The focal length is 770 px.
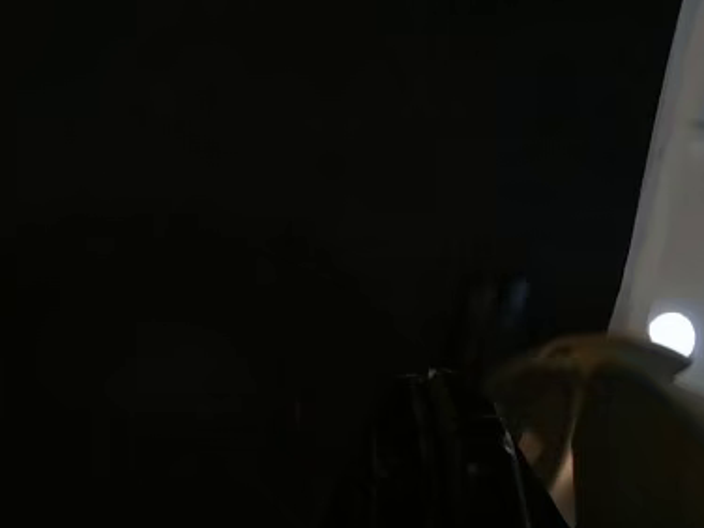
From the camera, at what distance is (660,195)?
0.659 metres

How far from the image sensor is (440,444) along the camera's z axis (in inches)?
3.22

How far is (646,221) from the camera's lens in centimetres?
65.9

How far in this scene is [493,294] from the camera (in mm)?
649

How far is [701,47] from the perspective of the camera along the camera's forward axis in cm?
65.0
